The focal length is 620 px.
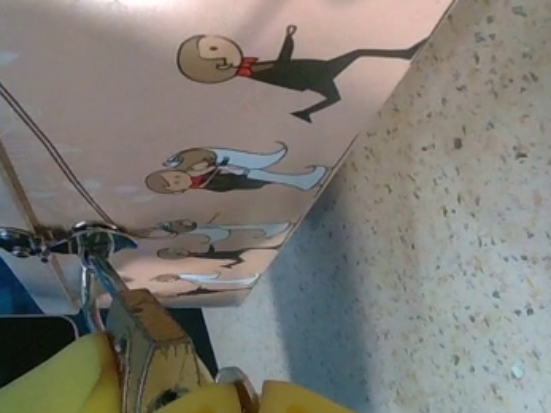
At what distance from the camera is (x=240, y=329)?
516mm

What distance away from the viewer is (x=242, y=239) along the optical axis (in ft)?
0.608

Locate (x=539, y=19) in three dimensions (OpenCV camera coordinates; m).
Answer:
(0.056, -0.039, 0.133)

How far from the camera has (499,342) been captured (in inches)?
6.85

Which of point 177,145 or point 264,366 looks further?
point 264,366

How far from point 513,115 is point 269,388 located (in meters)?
0.094

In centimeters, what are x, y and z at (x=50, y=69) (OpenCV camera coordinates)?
(-3.3, -2.0, 9.0)

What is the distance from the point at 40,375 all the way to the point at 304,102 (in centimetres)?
7.8

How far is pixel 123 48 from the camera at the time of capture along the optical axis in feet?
0.286

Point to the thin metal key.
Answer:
(231, 375)

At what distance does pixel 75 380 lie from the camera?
12.0 centimetres

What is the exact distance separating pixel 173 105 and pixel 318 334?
23.8cm

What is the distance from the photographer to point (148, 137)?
114 mm

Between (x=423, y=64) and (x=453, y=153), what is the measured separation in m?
0.027

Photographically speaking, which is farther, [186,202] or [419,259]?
[419,259]

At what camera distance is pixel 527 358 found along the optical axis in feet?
0.536

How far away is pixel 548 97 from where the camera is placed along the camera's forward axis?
13.6cm

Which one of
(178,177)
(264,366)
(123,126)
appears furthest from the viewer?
(264,366)
